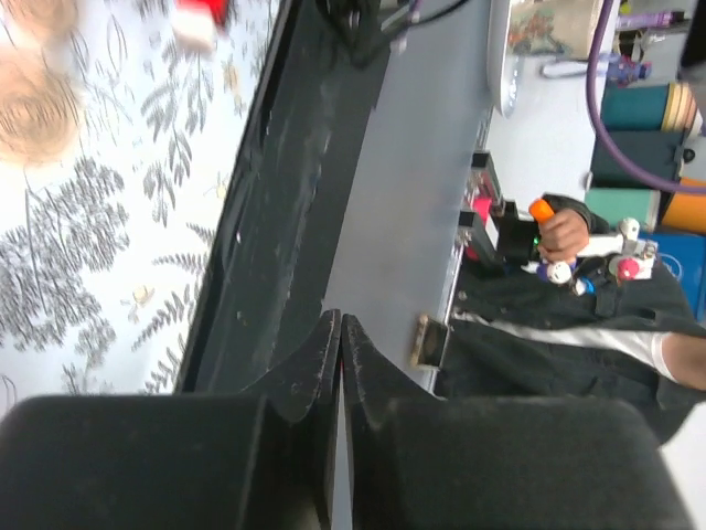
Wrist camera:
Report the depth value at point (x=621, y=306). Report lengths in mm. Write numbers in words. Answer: one thousand fifty-five millimetres
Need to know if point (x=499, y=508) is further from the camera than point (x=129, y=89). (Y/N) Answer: N
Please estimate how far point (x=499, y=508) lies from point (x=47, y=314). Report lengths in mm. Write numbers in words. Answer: one hundred ninety-six millimetres
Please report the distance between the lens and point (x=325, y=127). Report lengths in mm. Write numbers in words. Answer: three hundred thirty millimetres
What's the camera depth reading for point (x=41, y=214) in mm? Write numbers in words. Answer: one hundred sixty-seven millimetres
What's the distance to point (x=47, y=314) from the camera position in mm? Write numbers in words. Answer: one hundred seventy-five millimetres
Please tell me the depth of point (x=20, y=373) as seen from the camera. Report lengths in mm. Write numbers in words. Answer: one hundred sixty-nine millimetres
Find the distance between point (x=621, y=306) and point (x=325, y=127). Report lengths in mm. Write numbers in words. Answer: one thousand twenty-five millimetres
